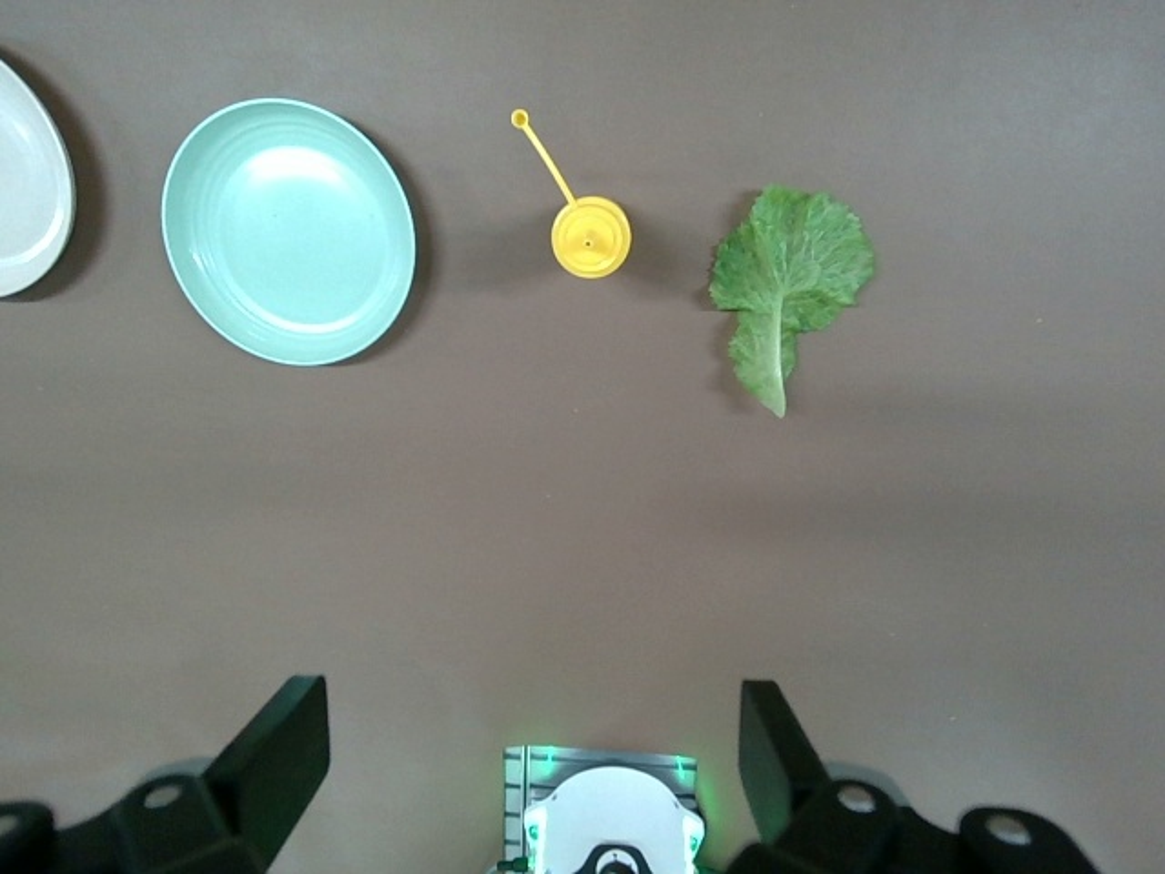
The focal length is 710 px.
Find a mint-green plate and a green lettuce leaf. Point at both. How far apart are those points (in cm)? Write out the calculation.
Mint-green plate: at (288, 232), depth ≈ 56.4 cm
Green lettuce leaf: at (787, 283), depth ≈ 54.1 cm
Difference in the image plane ≈ 39.7 cm
Depth difference = 56.4 − 54.1 = 2.3 cm
Distance = √(difference in the image plane² + depth difference²) = √(39.7² + 2.3²) = 39.8 cm
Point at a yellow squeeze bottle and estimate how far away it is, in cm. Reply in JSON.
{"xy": [592, 237], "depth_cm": 41.1}
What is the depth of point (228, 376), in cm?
60.9
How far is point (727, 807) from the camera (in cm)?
73.2
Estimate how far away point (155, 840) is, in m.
0.09
